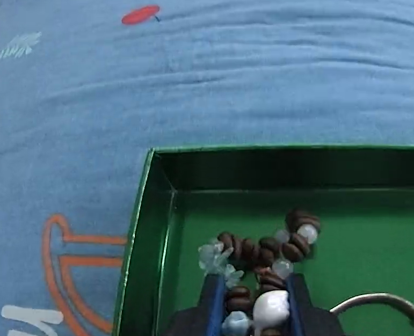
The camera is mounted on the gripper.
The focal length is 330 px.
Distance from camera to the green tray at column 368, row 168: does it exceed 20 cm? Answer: no
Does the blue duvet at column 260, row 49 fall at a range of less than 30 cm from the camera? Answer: yes
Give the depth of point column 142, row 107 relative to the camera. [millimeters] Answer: 220 mm
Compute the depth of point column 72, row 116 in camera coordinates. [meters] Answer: 0.234 m
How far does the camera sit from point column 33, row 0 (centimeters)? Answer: 50.3 cm
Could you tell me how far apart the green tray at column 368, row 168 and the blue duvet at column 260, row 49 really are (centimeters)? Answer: 14.2 cm
